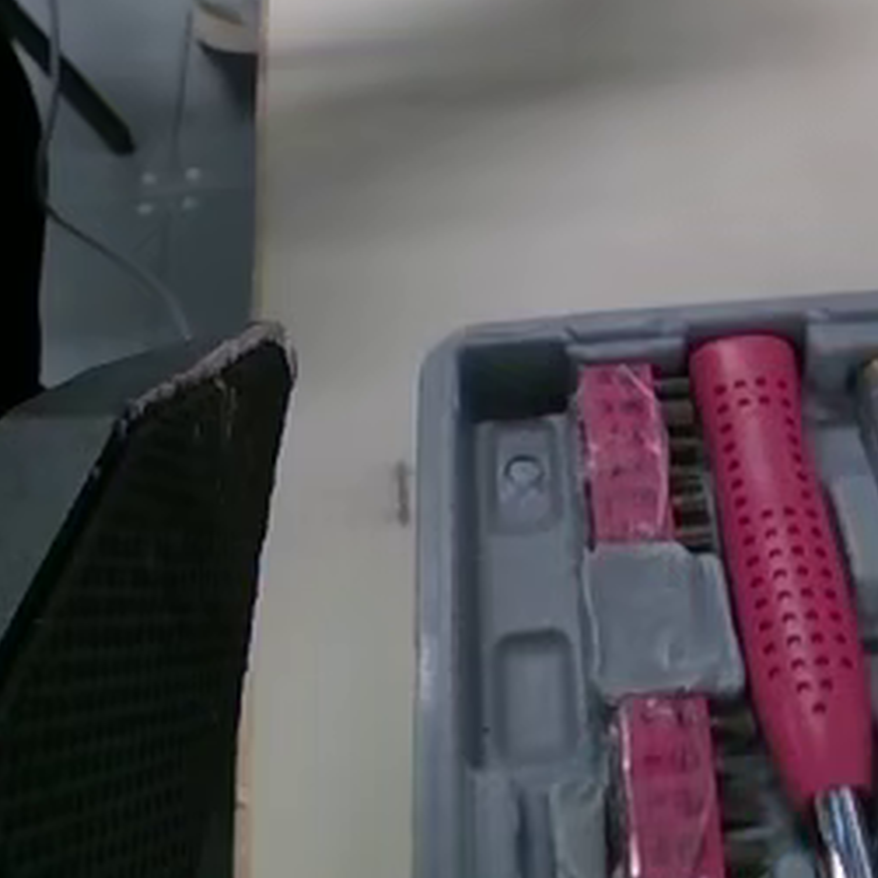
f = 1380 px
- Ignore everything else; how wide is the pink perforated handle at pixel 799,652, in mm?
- 22 millimetres
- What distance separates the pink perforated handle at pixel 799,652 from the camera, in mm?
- 253 millimetres
